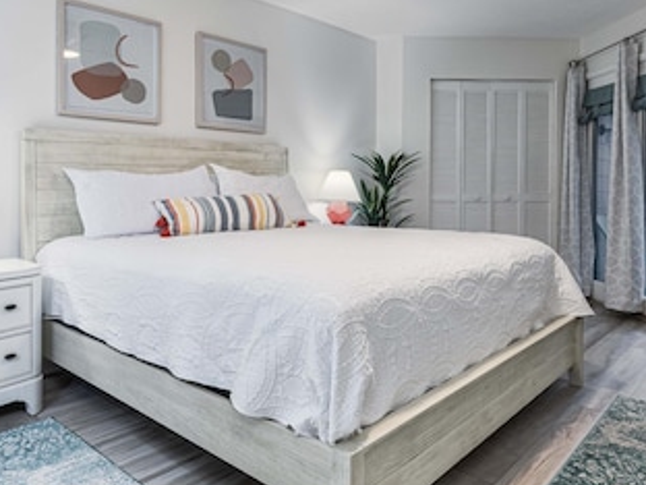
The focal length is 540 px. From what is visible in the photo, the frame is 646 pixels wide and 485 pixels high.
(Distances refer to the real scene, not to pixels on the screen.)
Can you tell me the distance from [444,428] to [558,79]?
15.0 feet

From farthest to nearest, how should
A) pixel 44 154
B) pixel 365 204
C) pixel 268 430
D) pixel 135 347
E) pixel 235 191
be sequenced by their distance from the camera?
pixel 365 204 > pixel 235 191 > pixel 44 154 > pixel 135 347 > pixel 268 430

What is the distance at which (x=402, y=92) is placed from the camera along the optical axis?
5358 millimetres

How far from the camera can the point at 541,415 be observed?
2.72m

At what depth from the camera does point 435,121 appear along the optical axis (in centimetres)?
542

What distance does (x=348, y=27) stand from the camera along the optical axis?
496 centimetres

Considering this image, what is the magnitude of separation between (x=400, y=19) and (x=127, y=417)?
3.92 meters

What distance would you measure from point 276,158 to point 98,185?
1.68m

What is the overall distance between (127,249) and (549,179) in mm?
4452

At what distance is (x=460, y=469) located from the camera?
7.24ft

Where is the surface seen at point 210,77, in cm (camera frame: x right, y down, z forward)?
(-82, -120, 376)

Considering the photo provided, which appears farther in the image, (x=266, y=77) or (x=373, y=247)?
(x=266, y=77)

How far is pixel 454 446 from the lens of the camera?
1.93 m

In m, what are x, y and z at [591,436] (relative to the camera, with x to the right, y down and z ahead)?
(1.14, 0.82, 2.51)

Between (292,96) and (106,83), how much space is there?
5.74ft

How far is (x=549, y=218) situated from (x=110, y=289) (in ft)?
14.9

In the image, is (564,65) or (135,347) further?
(564,65)

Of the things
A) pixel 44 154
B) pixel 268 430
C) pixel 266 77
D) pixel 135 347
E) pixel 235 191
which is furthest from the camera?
pixel 266 77

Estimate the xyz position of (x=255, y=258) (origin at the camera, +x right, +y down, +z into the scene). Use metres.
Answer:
(-0.27, 0.05, 2.07)

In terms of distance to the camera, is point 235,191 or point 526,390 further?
point 235,191

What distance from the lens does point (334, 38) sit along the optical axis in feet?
16.0

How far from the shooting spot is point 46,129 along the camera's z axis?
2.88 meters

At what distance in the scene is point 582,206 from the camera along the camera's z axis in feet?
17.4
